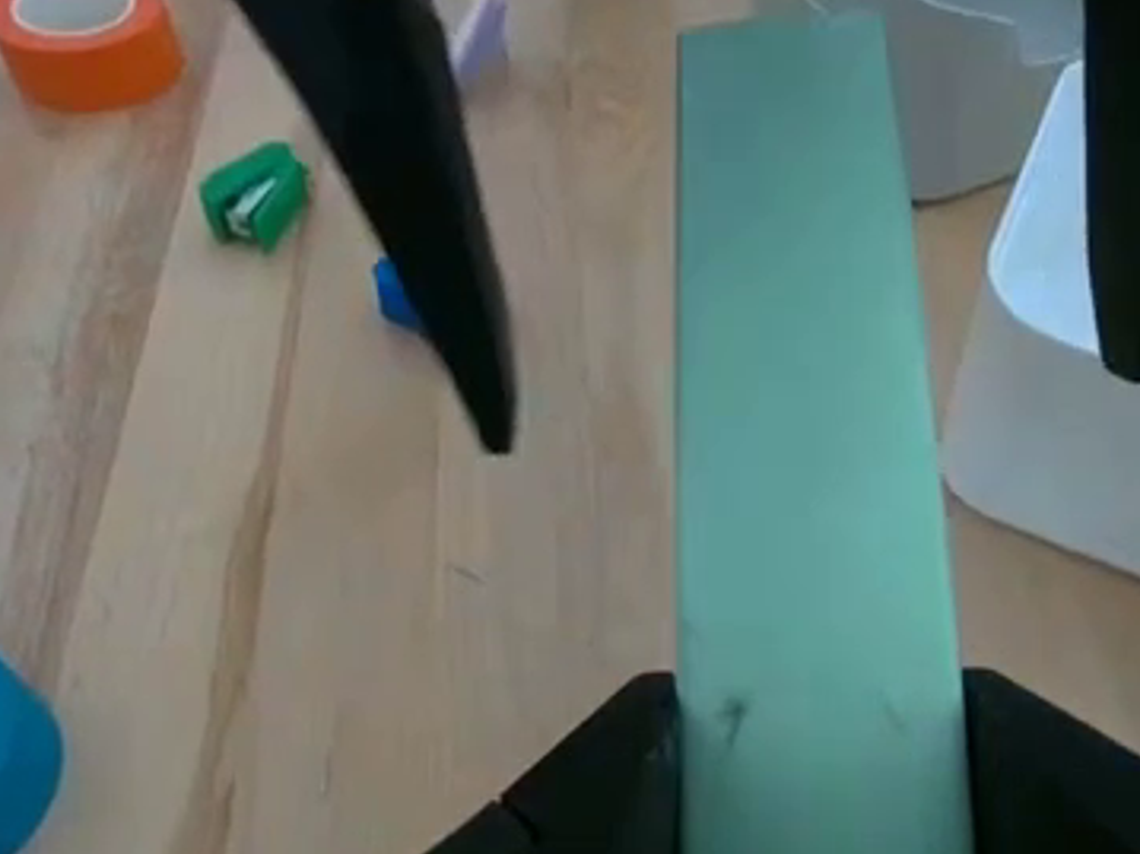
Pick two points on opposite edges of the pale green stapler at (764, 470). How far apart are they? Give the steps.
Physical size ≈ 2.7 cm
Endpoints: (673, 476), (933, 460)
Apparent size = √((933 − 673)² + (476 − 460)²) = 260 px
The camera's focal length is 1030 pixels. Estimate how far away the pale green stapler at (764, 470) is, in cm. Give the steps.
Distance from the camera = focal length × physical size ÷ apparent size = 1030 × 2.7 ÷ 260 = 10.7 cm
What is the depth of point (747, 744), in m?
0.097
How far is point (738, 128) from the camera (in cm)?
12.7
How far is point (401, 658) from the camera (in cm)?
27.6
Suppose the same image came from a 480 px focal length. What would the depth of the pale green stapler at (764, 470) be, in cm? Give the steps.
Distance from the camera = focal length × physical size ÷ apparent size = 480 × 2.7 ÷ 260 = 5.0 cm
